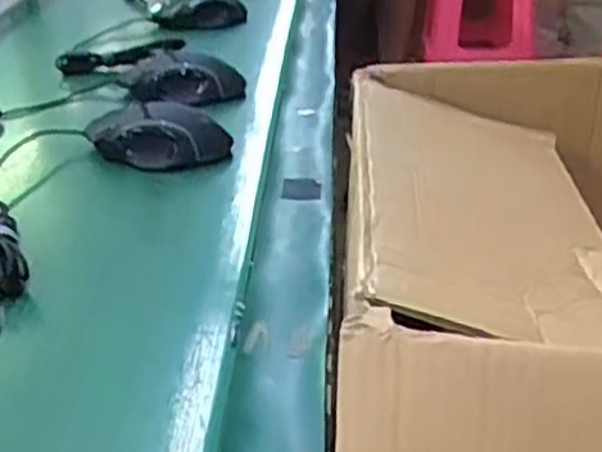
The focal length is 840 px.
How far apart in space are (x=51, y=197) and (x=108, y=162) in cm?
6.6

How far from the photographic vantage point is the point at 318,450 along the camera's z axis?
38.2 cm

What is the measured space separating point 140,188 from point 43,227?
0.272ft

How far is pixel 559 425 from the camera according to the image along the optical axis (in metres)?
0.362

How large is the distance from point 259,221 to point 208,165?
0.090 metres

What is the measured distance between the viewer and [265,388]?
1.391ft

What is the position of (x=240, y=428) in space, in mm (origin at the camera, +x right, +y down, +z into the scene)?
(-28, 95, 394)

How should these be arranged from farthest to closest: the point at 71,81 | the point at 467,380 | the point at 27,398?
the point at 71,81
the point at 27,398
the point at 467,380

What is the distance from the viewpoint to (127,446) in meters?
0.399

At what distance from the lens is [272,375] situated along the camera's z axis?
0.436m

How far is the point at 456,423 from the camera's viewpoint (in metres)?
0.364

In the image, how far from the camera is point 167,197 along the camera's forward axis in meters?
0.615

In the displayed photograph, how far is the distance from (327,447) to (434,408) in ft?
0.174

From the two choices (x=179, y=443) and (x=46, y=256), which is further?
(x=46, y=256)

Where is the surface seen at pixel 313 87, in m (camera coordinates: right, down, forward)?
(0.012, -0.129, 0.784)

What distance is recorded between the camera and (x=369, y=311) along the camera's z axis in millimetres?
385

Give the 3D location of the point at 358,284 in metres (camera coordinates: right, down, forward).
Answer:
(0.028, 0.028, 0.403)

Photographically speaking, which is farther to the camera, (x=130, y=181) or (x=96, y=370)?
(x=130, y=181)

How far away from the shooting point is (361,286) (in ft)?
1.315

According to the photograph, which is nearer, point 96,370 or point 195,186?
point 96,370

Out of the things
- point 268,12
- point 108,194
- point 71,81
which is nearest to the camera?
point 108,194

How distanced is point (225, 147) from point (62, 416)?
29.1 centimetres

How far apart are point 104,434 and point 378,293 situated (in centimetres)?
15.0
